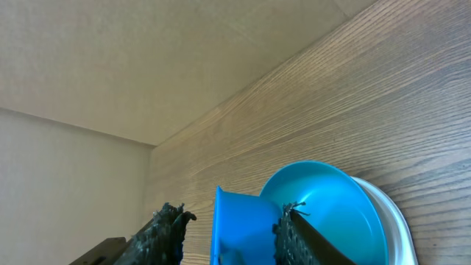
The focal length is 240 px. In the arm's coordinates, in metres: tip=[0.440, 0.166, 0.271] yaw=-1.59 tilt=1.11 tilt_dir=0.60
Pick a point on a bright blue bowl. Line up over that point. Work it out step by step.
Bright blue bowl: pixel (310, 181)
Where the gripper would land: (427, 225)
Error right in the picture ≈ -0.099 m
Error up in the picture ≈ 0.054 m
Picture right, in the arm's axes = (cos(yaw), sin(yaw)) = (cos(-1.59), sin(-1.59)) = (-0.019, -1.000)
Picture up, in the arm's axes = (-sin(yaw), cos(yaw)) = (1.000, -0.019)
Move = error right × picture right + error up × picture up = -0.099 × (-0.019, -1.000) + 0.054 × (1.000, -0.019) = (0.056, 0.098) m
Target = tip + move = (0.440, 0.166) + (0.056, 0.098) = (0.496, 0.264) m
Distance to move = √(0.056² + 0.098²) = 0.113 m
Lined up before the move (within 0.02 m)? 0.113 ≥ 0.02, so no
